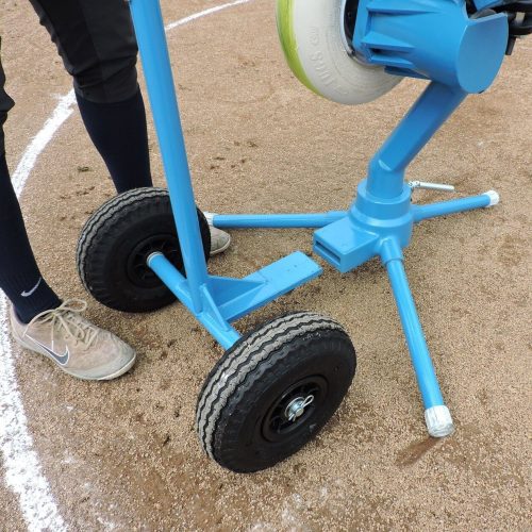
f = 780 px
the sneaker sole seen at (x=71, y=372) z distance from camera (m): 1.45
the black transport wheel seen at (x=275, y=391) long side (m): 0.28
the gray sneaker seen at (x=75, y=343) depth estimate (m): 1.43
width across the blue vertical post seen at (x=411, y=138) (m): 0.06
